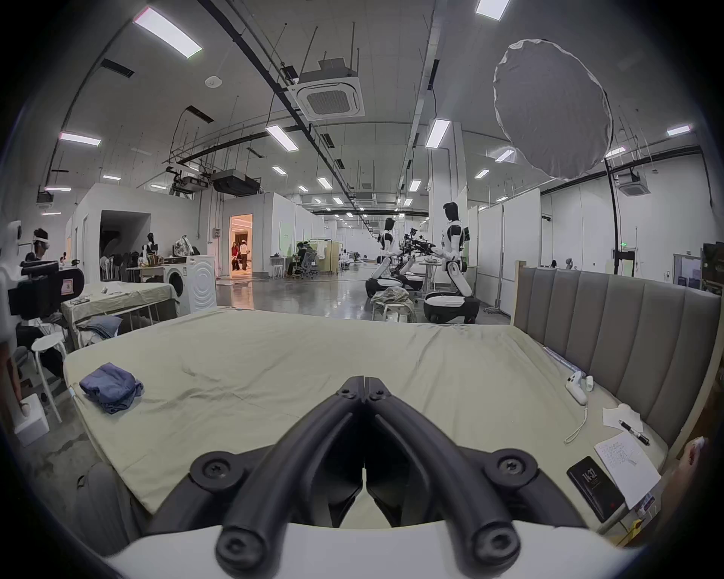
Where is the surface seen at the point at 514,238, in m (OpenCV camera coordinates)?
(2.242, -0.757, 2.575)

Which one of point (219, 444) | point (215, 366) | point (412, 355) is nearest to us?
point (219, 444)

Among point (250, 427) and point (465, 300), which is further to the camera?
point (465, 300)

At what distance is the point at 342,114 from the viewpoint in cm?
285.0

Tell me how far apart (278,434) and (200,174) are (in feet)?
27.027

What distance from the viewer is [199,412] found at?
34.6 cm

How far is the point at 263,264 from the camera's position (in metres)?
7.261

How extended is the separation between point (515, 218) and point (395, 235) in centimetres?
232.4

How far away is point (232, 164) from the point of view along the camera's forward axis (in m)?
6.538

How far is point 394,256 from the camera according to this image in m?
3.994

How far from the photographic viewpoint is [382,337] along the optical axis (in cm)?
92.7

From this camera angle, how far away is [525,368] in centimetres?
57.1

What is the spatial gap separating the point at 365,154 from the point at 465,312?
308.12 inches

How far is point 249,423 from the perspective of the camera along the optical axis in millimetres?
357

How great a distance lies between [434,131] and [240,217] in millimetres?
7215

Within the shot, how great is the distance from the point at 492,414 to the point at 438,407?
0.137 m

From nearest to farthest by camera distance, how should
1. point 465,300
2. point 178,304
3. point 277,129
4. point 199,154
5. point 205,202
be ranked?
point 178,304 < point 465,300 < point 277,129 < point 199,154 < point 205,202

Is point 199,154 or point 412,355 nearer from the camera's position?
point 412,355

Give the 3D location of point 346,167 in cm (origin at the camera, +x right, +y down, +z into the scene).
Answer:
(-68.3, -537.8, 844.0)

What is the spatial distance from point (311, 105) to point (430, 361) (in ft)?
12.563

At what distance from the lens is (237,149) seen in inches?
243.87

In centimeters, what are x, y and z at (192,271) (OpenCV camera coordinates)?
(-221.2, -23.6, 223.3)

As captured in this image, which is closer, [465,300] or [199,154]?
[465,300]
